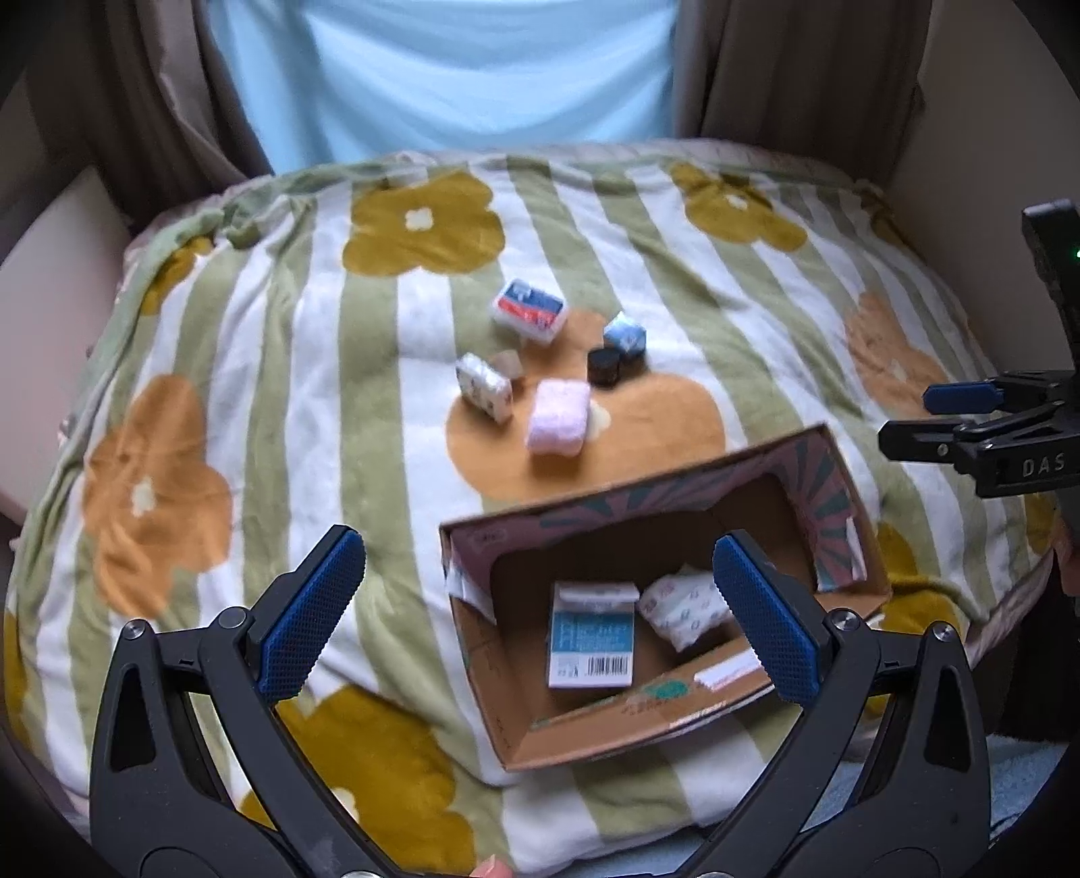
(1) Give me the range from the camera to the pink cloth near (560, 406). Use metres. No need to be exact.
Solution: about 0.39 metres
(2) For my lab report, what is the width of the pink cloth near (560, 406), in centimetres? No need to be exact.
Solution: about 5 centimetres
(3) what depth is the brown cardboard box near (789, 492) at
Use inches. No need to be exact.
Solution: about 14 inches
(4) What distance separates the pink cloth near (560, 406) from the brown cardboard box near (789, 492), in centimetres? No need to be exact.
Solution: about 24 centimetres
